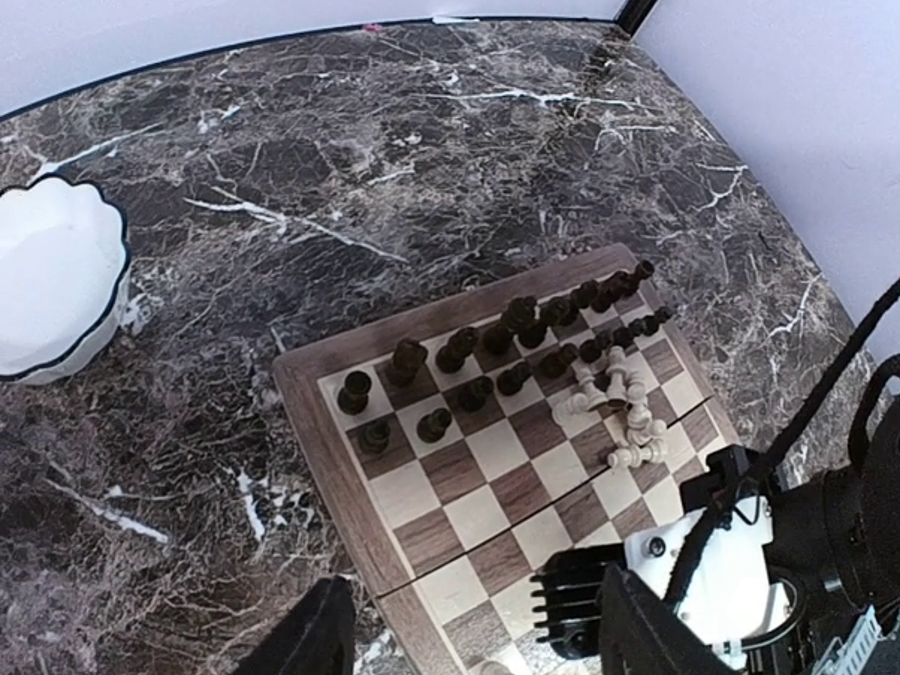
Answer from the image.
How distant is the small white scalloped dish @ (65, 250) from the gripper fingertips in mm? 341 millimeters away.
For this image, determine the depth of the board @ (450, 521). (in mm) Its depth is about 267 millimeters.
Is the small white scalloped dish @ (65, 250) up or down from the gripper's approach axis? You'd move up.
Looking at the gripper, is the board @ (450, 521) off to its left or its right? Looks like left.
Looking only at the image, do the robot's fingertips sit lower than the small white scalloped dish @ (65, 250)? Yes.
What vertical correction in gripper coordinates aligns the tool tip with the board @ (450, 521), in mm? You'd move 117 millimeters down.
